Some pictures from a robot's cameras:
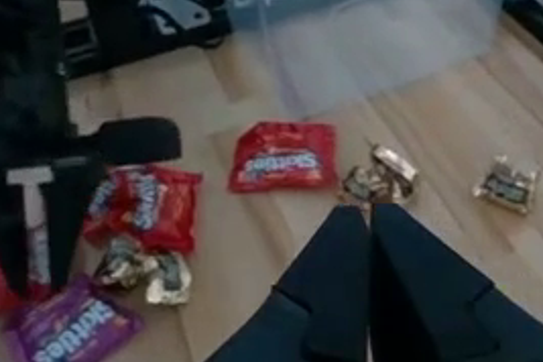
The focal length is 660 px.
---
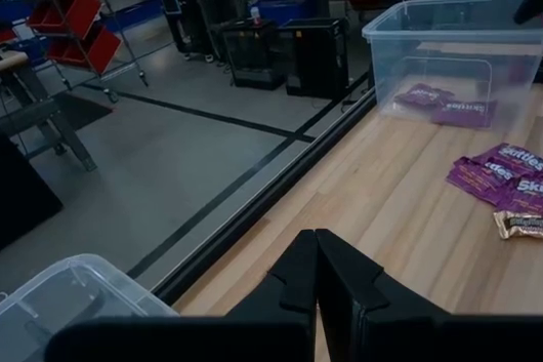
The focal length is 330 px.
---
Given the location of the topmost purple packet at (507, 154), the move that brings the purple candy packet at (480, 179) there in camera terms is 47 millimeters right, 32 millimeters up and 17 millimeters forward.
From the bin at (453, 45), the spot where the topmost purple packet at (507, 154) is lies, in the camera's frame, 62 millimeters right, 149 millimeters down and 17 millimeters back.
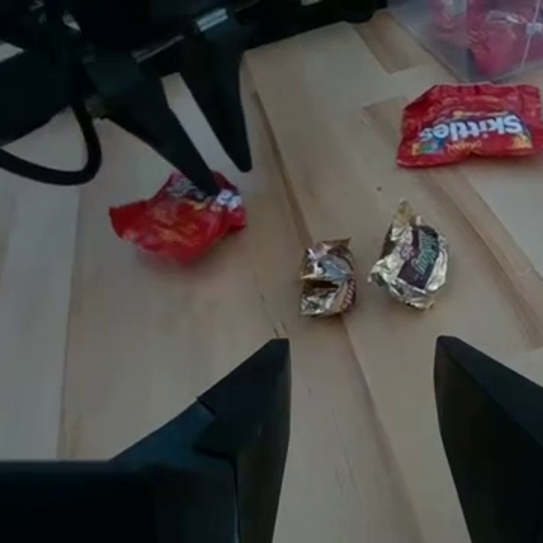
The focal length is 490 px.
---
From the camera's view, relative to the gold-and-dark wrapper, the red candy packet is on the left.
